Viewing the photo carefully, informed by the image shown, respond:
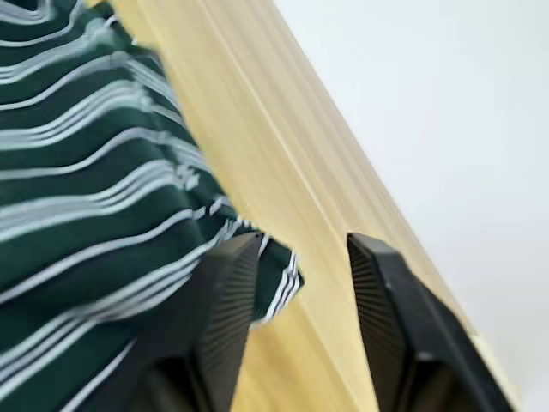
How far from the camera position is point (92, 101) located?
0.168 meters

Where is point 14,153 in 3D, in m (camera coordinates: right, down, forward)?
(-0.141, -0.035, 0.135)

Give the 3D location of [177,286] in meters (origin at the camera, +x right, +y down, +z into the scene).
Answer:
(-0.058, 0.038, 0.146)

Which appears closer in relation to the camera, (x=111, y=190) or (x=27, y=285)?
(x=27, y=285)

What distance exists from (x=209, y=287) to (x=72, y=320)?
0.329ft

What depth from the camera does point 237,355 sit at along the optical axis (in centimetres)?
7.8

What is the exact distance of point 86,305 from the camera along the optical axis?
126 millimetres

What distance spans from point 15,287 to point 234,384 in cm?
10.7

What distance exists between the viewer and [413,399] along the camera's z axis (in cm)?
5.9

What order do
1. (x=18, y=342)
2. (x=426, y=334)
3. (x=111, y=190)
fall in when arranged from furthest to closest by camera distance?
(x=111, y=190)
(x=18, y=342)
(x=426, y=334)

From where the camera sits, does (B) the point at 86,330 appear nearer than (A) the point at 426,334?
No

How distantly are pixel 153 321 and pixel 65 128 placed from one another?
15.9cm

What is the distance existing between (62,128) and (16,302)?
10.2cm

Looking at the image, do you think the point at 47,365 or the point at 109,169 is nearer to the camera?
the point at 47,365

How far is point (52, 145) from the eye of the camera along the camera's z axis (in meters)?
0.148

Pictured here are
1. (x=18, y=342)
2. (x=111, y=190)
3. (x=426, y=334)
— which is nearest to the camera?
(x=426, y=334)

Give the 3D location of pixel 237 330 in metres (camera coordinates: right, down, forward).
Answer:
(-0.013, 0.033, 0.077)

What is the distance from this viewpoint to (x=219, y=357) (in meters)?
0.066

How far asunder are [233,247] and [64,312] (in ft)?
0.329

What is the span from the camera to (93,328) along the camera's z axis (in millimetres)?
125

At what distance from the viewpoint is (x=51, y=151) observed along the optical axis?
0.481ft

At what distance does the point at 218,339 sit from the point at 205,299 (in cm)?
1.1

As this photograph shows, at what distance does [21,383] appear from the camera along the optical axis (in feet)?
0.328
